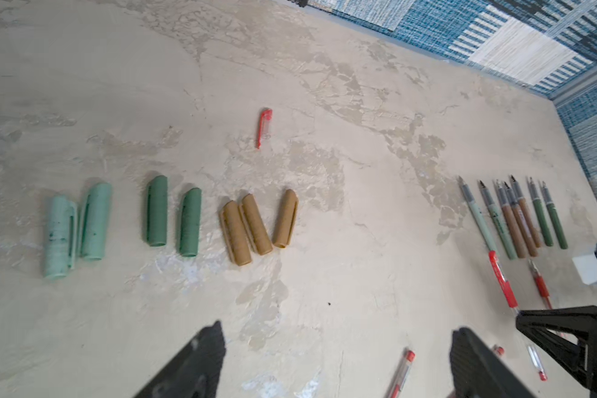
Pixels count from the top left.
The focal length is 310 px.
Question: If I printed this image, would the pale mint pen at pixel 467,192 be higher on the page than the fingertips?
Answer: yes

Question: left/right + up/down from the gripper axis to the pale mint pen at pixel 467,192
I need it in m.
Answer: right: 0.21, down: 0.15

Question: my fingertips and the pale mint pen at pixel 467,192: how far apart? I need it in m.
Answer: 0.44

